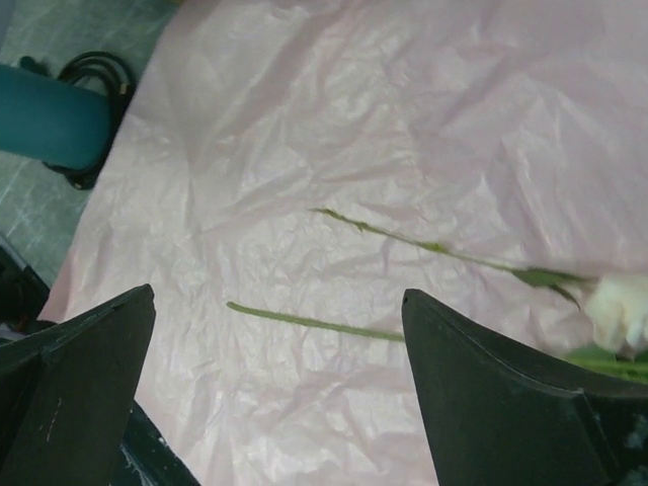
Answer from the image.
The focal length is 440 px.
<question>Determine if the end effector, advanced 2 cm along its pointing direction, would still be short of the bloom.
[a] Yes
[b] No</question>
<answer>a</answer>
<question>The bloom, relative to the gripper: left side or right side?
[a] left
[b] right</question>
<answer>b</answer>
